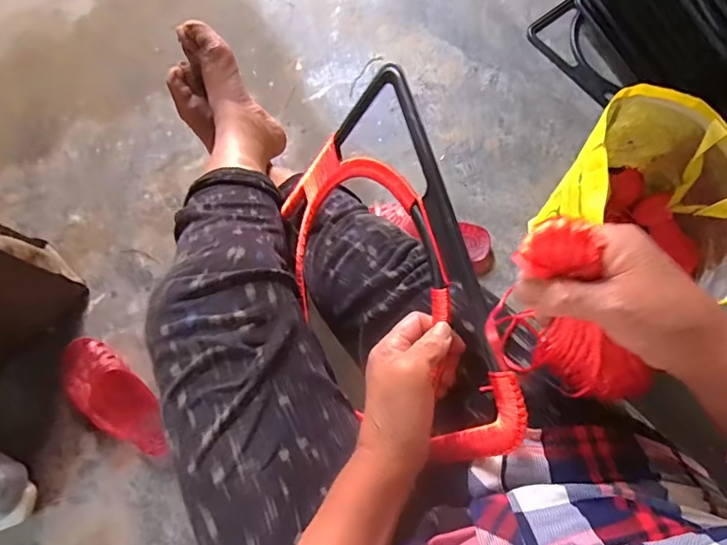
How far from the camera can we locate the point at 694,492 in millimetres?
322

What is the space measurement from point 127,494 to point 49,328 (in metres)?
0.28

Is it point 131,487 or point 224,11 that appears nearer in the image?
point 131,487

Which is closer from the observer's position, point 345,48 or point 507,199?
point 507,199

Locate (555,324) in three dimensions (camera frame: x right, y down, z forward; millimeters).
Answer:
(131, 35, 322)

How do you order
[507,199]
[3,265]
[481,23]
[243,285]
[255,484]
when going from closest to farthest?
[255,484] → [243,285] → [3,265] → [507,199] → [481,23]

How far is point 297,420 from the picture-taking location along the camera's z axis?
1.307 feet

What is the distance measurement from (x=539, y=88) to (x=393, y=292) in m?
0.61

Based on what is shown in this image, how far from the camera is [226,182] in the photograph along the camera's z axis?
597 mm

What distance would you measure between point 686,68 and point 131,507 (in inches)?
41.94

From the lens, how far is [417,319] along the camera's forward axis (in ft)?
1.29

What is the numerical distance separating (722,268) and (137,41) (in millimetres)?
1070

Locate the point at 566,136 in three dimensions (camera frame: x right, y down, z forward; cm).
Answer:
(36.9, -24.8, 85.5)

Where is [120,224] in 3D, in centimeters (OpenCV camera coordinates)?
(-41.8, -8.4, 89.3)

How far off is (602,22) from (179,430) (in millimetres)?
944

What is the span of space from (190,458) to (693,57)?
33.00 inches

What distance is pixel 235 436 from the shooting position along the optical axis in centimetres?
37.6

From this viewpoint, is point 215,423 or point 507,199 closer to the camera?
point 215,423

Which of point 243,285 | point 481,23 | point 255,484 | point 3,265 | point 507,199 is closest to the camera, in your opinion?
point 255,484

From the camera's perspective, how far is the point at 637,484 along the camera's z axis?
323mm

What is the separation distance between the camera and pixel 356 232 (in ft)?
1.65

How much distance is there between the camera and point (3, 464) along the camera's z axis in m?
0.72

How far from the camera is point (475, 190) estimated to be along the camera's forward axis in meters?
0.83
